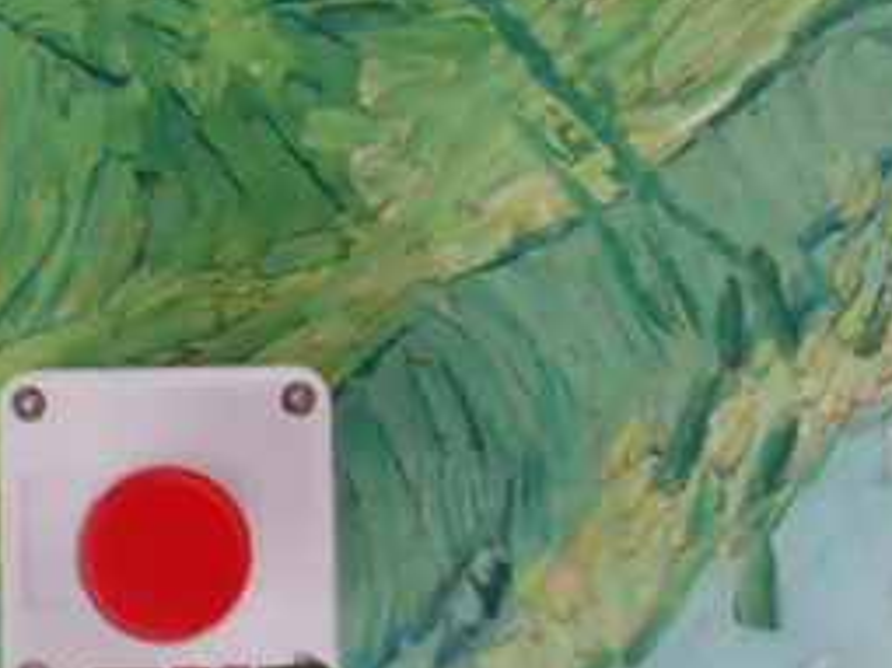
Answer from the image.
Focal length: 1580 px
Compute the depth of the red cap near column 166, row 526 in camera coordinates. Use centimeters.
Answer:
31.3 centimeters
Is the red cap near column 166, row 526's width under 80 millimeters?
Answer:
yes
